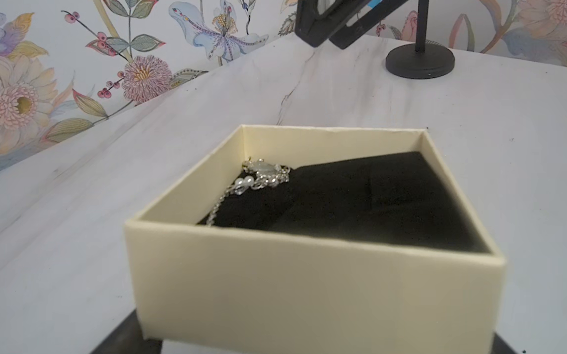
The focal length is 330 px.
Query: How far does the camera sit from the surface at column 504, row 66? (in centimeters) Round it.
Result: 49 cm
Query: What's the distance to the surface at column 268, row 54 from the camera position? (in centimeters) Round it.
Result: 68 cm
Query: i need the depth for the surface at column 557, row 306
(in centimeters) Round it.
Result: 23 cm
